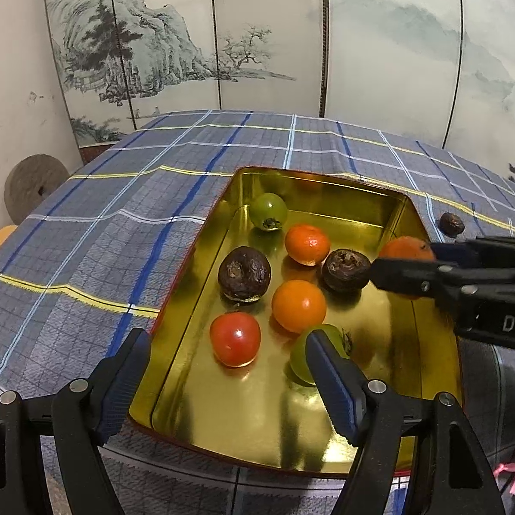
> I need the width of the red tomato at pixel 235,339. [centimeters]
About 3.0 centimeters.
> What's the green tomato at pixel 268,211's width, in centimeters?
About 3.6 centimeters.
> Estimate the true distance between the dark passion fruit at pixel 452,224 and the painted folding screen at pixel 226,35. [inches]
About 42.5 inches.
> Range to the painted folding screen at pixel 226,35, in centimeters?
About 79.1 centimeters.
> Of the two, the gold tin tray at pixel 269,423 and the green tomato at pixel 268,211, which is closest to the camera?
The gold tin tray.
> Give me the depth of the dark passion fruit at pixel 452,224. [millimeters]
About 229 millimeters.
